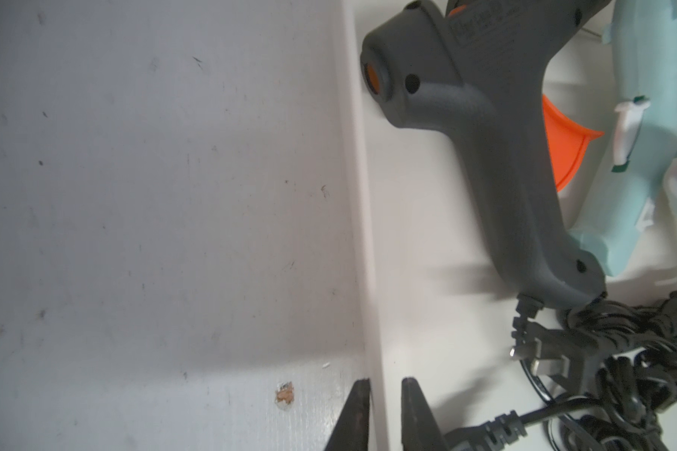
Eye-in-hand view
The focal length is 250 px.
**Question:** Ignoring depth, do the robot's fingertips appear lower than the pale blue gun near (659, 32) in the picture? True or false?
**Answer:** true

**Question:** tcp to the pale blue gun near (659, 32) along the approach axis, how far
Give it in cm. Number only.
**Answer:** 7.8

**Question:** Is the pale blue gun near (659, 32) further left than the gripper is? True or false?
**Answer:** false

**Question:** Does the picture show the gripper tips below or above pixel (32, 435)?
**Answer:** above

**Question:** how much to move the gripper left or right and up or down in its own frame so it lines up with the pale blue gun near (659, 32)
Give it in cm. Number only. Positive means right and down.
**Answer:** 13.4, -11.3

